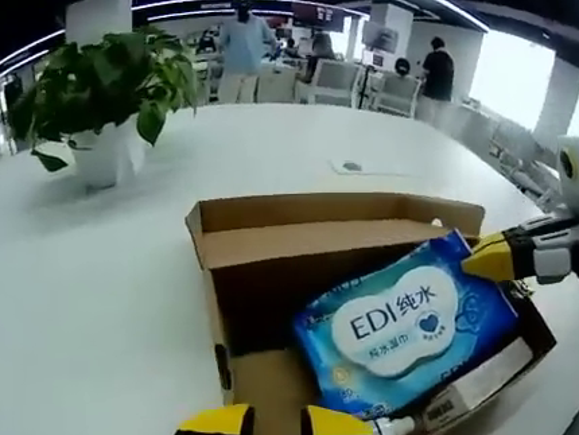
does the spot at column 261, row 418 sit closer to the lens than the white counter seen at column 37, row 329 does yes
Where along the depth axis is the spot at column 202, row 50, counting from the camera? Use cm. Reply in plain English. The range from the camera to the spot at column 202, row 50 is 447.8 centimeters.
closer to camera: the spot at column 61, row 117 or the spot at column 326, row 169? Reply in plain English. Between the spot at column 61, row 117 and the spot at column 326, row 169, the one that comes first in depth is the spot at column 61, row 117.
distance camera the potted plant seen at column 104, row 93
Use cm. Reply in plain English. From the lens, the potted plant seen at column 104, row 93 is about 33.0 centimeters away.
